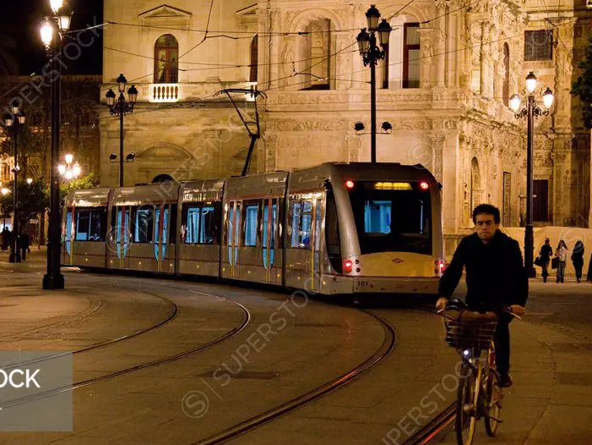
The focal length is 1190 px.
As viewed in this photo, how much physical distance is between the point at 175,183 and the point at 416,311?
12718 mm

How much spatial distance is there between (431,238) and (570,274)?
66.9 feet

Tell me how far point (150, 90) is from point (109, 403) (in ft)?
152

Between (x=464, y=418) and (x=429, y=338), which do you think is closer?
(x=464, y=418)

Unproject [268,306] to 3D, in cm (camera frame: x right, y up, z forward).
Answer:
(-54, -168, 2369)

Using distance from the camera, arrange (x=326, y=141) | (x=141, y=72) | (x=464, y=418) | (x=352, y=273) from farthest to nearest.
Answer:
(x=141, y=72), (x=326, y=141), (x=352, y=273), (x=464, y=418)

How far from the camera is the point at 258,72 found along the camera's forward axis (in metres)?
48.8

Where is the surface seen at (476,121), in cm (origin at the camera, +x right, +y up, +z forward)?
(736, 411, 4850)

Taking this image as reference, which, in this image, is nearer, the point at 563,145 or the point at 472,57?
the point at 472,57

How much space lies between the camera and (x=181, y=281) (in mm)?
34049

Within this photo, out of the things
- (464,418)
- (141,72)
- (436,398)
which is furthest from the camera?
(141,72)

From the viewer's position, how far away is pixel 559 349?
16.6 metres

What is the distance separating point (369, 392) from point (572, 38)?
4898 centimetres

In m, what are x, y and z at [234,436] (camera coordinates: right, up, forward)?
(-0.48, -1.68, 9.32)

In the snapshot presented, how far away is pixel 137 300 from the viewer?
2487 cm

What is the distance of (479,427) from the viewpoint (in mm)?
9968

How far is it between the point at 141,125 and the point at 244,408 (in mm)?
46467

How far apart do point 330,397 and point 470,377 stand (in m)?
2.88

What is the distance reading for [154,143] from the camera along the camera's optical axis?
56.1 metres

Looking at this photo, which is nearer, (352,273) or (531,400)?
(531,400)

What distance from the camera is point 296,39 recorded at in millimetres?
48221

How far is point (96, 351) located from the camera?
15.1m

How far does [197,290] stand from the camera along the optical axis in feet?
94.6
